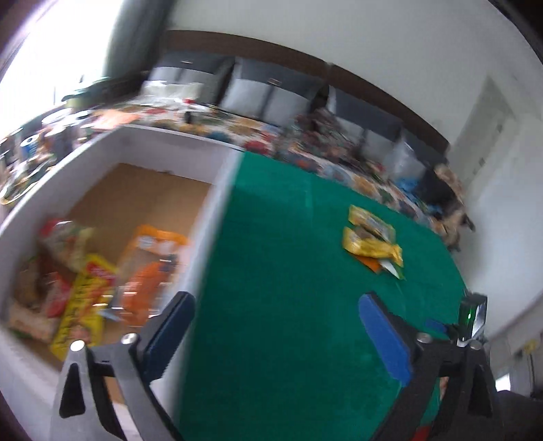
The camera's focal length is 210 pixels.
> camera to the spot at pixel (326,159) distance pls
109.7 cm from the camera.
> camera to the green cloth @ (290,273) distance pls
36.4 cm from the camera.
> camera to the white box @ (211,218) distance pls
26.1 cm from the camera.
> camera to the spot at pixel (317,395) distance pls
21.0 cm from the camera.
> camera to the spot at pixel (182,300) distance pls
9.5 cm from the camera.
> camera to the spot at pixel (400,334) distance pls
6.6 cm from the camera.
